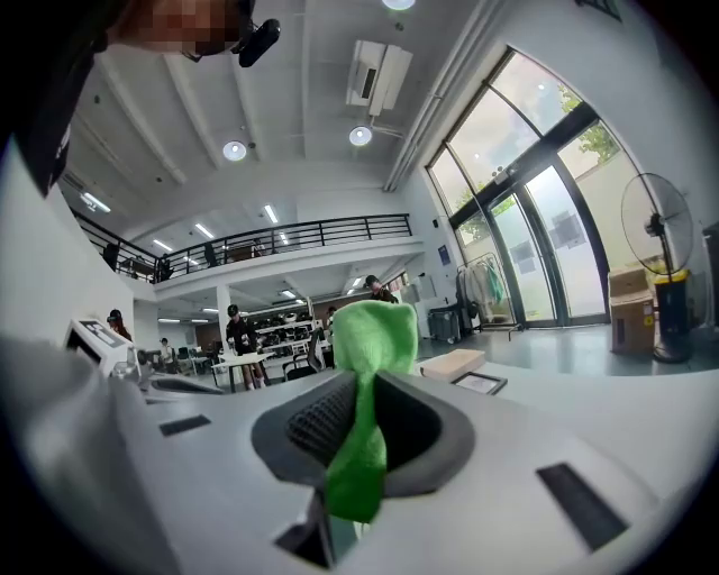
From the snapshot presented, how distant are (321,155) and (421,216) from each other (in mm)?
3403

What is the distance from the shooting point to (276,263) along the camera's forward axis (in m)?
3.56

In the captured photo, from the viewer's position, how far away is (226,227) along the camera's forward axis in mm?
5202

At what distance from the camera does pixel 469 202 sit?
2.98 m

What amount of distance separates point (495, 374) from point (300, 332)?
4.08 m

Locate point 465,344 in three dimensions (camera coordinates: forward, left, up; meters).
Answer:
(2.831, -1.855, -1.099)

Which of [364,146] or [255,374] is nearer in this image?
[255,374]

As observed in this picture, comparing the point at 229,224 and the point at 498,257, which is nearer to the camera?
the point at 498,257

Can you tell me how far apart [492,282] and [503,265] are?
49.7 cm

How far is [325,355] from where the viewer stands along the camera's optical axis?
14.550ft

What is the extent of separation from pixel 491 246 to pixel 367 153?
431.4cm

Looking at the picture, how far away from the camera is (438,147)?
3.31 metres

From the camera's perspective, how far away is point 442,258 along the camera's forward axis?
12.584ft

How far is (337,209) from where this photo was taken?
4470mm

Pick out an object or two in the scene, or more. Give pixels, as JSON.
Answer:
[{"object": "cloth", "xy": [370, 336]}]

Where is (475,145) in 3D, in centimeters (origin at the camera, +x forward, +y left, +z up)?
(241.5, -214.6, 276.6)

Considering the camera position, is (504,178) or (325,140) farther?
(325,140)

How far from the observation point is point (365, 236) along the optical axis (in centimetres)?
447.7
